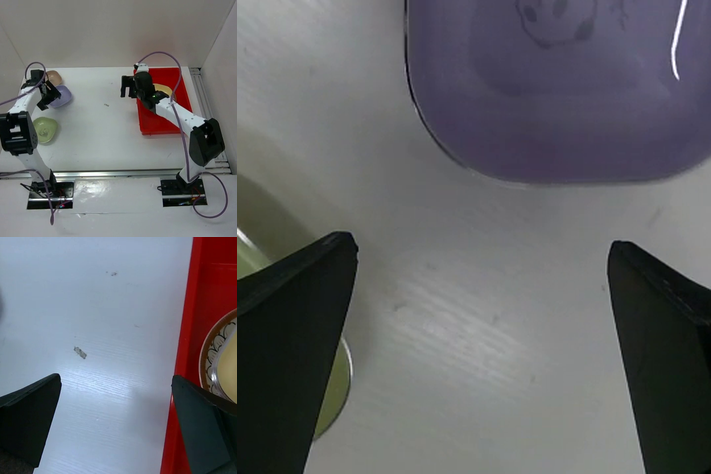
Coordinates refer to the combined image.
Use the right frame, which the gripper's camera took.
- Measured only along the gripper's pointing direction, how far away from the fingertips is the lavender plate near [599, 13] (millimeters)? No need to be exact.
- 112mm in the pointing direction.
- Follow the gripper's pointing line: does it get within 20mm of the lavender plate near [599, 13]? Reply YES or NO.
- NO
